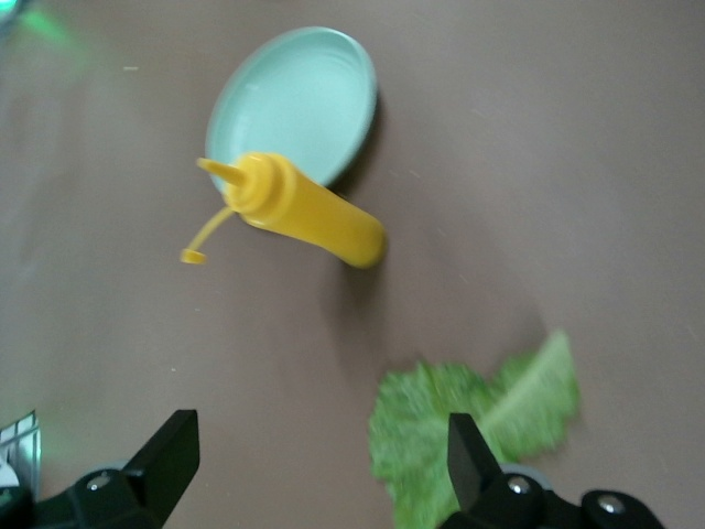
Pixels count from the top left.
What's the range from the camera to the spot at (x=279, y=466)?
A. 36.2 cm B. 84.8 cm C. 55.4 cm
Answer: A.
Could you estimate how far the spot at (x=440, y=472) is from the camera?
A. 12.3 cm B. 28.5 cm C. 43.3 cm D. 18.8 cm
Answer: B.
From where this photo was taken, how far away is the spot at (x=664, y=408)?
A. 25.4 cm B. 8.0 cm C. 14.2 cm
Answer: A.
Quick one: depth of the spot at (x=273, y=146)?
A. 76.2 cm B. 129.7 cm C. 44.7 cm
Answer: C.
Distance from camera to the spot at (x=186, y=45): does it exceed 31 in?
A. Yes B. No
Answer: B.
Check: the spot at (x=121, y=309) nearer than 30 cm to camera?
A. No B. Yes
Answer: A.
